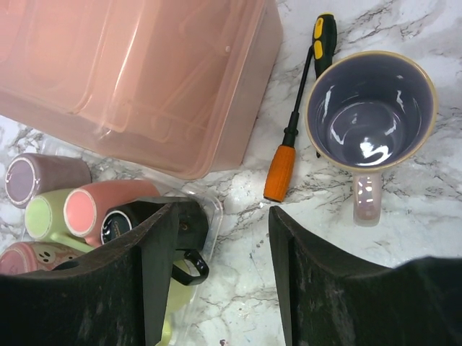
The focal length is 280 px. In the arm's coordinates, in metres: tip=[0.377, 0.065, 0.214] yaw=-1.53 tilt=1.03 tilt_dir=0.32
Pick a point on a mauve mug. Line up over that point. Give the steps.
Mauve mug: pixel (372, 104)
Spot straight below the gripper: (301, 205)
Offset right in the image: about 0.081 m
Offset up in the image: about 0.104 m
Image right, in the arm's axes = (cos(yaw), sin(yaw)) = (cos(-1.53), sin(-1.53)) = (0.041, -0.999)
Image up, in the arm's axes = (-sin(yaw), cos(yaw)) = (0.999, 0.041)
Move = offset right * image right + offset up * image up = 0.081 * (0.041, -0.999) + 0.104 * (0.999, 0.041) = (0.107, -0.077) m
New position = tip + move = (0.377, 0.065) + (0.107, -0.077) = (0.484, -0.012) m
Length of the move = sqrt(0.107^2 + (-0.077)^2) = 0.132 m
Already lined up (within 0.02 m)? 0.132 >= 0.02, so no
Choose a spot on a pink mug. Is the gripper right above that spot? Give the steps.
Pink mug: pixel (87, 205)
Spot straight below the gripper: (301, 205)
Offset right in the image: about -0.223 m
Offset up in the image: about 0.005 m
Image right, in the arm's axes = (cos(yaw), sin(yaw)) = (cos(-1.53), sin(-1.53)) = (0.041, -0.999)
Image up, in the arm's axes = (-sin(yaw), cos(yaw)) = (0.999, 0.041)
Move = offset right * image right + offset up * image up = -0.223 * (0.041, -0.999) + 0.005 * (0.999, 0.041) = (-0.004, 0.223) m
New position = tip + move = (0.377, 0.065) + (-0.004, 0.223) = (0.373, 0.288) m
Length of the move = sqrt((-0.004)^2 + 0.223^2) = 0.223 m
Lined up (within 0.02 m)? 0.223 >= 0.02, so no
